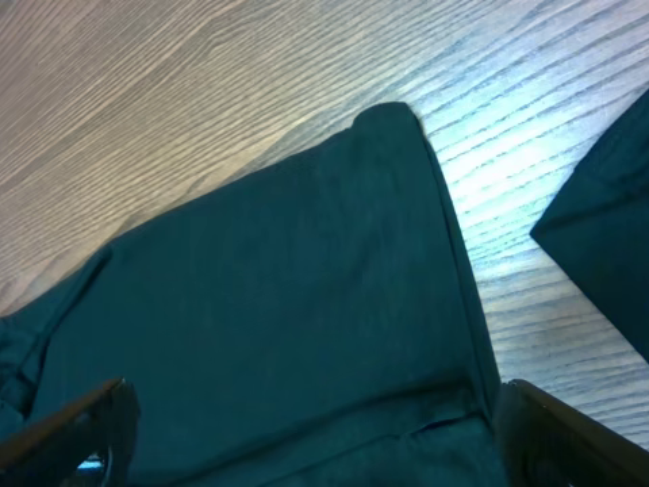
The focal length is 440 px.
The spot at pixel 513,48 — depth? 9.2 in.
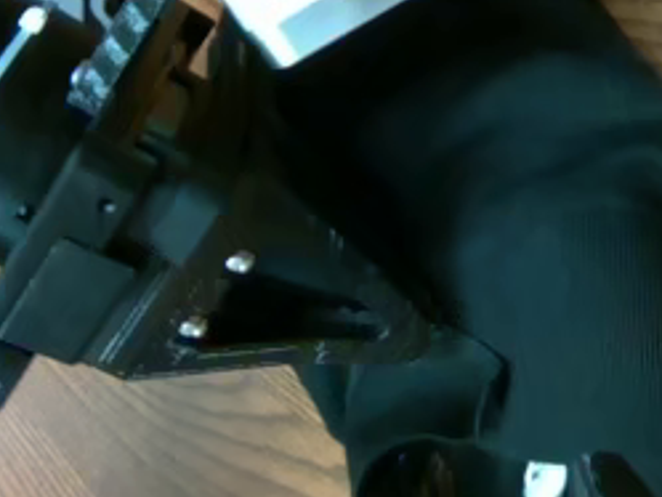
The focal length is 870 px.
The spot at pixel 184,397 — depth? 17.2 in.
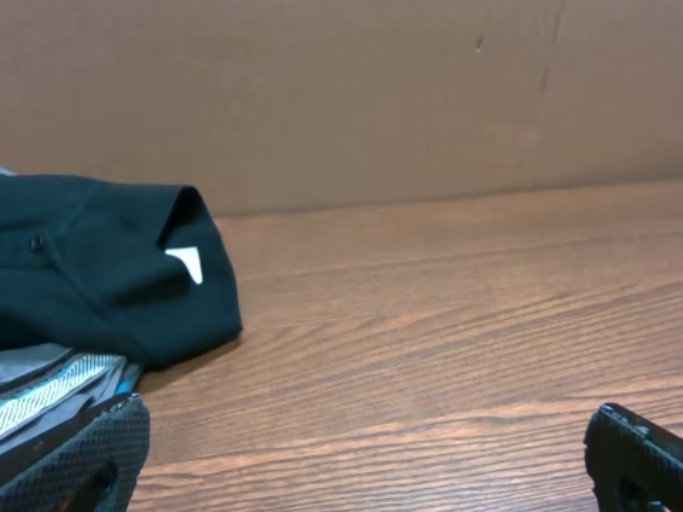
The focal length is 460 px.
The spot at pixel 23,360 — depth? 11.3 in.
